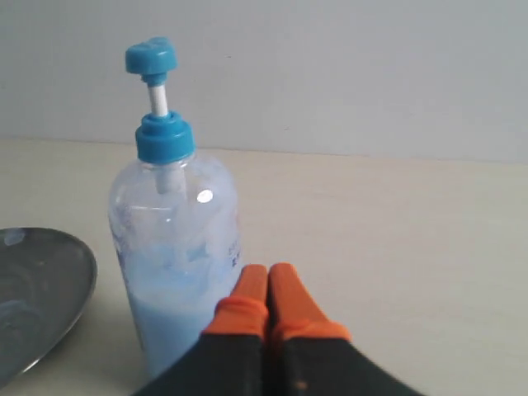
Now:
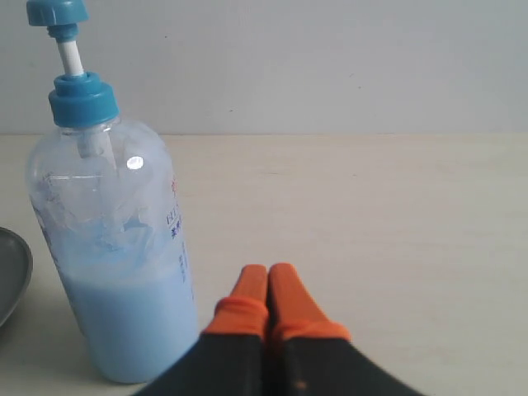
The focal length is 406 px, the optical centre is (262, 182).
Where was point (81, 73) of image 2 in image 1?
[166, 114]
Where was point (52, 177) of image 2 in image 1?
[132, 207]
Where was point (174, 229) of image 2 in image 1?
[234, 259]
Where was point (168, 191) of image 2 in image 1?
[232, 224]
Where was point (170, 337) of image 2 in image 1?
hidden
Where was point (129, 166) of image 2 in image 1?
[199, 199]
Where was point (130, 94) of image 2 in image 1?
[192, 112]
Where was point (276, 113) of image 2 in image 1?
[331, 138]
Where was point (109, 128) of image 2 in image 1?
[185, 164]
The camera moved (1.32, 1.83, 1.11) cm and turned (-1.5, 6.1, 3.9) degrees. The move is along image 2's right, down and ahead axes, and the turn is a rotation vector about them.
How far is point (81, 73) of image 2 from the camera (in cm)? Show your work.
Match in image 1: (166, 114)
Lens distortion: small
With the camera's turn undone = (166, 114) rotated by (1.5, -6.1, -3.9) degrees = (113, 109)
Disparity in y = 109 - 73 = 36 px
Pixels from centre = 109 - 182 = -73 px
Depth = (focal length · move down - pixels from centre · move ahead) / disparity = (406 · 1.83 - (-73) · 1.11) / 36 = (742.98 - (-81.03)) / 36 = 824.01 / 36 = 22.9 cm
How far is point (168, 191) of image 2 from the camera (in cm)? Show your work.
Match in image 1: (232, 224)
Lens distortion: small
With the camera's turn undone = (232, 224) rotated by (1.5, -6.1, -3.9) degrees = (191, 217)
Disparity in y = 217 - 191 = 26 px
Pixels from centre = 217 - 182 = 35 px
Depth = (focal length · move down - pixels from centre · move ahead) / disparity = (406 · 1.83 - 35 · 1.11) / 26 = (742.98 - 38.85) / 26 = 704.13 / 26 = 27.1 cm
